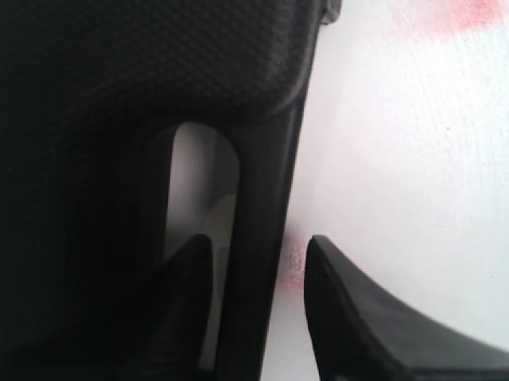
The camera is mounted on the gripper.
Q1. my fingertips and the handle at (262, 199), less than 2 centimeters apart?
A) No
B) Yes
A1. A

